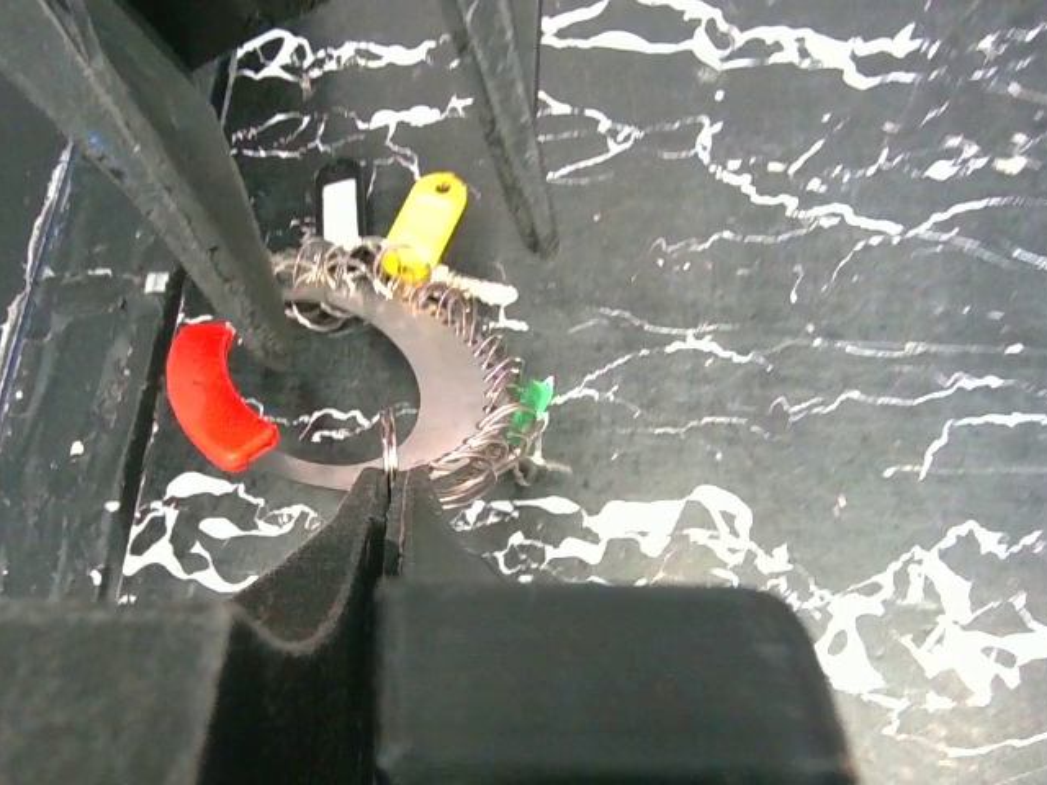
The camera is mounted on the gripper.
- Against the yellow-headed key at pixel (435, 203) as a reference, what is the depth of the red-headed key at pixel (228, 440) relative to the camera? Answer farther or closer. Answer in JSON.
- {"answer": "closer"}
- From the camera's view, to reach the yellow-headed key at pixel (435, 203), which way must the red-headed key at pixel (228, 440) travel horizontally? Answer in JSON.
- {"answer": "right"}
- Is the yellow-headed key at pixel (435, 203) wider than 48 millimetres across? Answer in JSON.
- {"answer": false}
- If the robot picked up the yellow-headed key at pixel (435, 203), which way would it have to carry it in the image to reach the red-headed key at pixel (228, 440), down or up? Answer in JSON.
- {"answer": "down"}
